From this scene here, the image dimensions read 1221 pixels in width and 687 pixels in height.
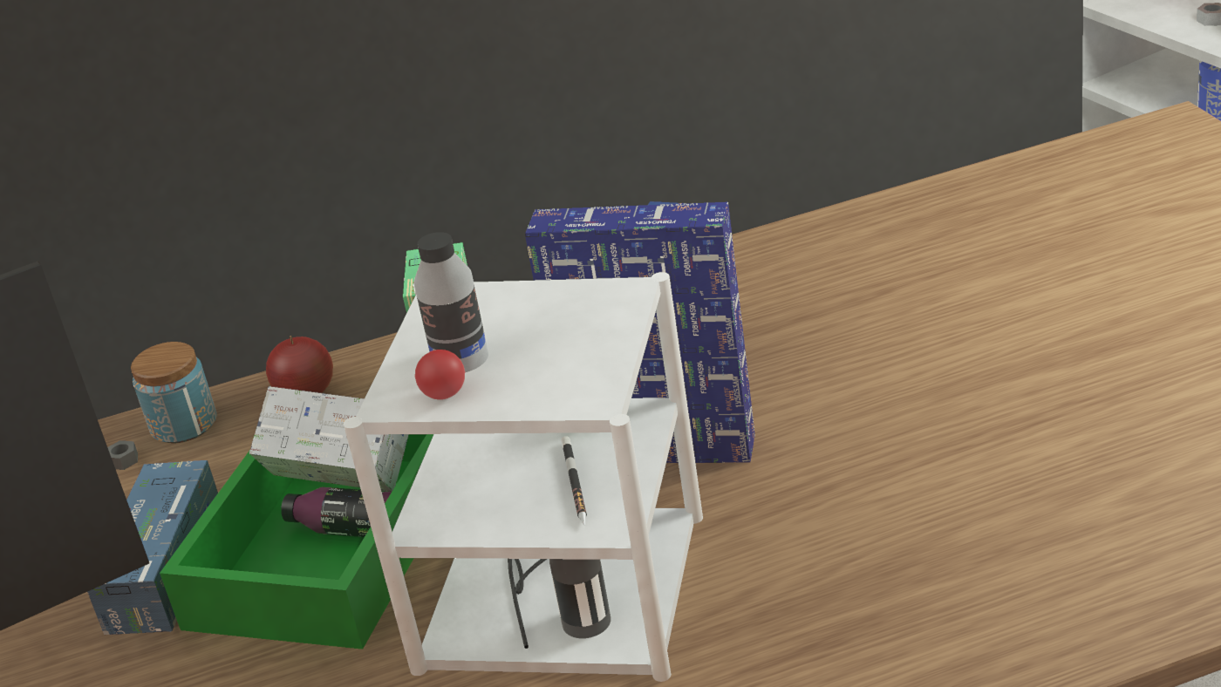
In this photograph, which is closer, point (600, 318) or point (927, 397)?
point (600, 318)

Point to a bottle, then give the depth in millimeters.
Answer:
[330, 511], 1800 millimeters

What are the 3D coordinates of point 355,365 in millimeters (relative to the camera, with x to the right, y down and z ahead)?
(-308, 27, 2112)

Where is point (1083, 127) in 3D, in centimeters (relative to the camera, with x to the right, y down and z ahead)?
(78.3, -35.7, 289.5)

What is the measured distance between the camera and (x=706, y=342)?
1766mm

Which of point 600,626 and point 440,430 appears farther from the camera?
point 600,626

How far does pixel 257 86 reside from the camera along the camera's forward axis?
225.4 centimetres

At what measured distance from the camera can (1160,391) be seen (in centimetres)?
184.8

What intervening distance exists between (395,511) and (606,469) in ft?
0.81

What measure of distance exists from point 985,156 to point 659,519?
1153 mm

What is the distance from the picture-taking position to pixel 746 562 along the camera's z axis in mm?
1709

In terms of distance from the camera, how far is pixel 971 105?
2624mm

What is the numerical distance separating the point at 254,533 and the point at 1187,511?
0.95 meters

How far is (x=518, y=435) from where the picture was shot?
1680mm

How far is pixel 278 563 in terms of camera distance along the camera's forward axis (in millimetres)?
1804

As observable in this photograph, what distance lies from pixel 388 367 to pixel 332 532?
32.2 centimetres

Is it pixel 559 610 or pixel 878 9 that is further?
pixel 878 9

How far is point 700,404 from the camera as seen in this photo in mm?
1811

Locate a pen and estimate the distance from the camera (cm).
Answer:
[574, 479], 159.6 cm
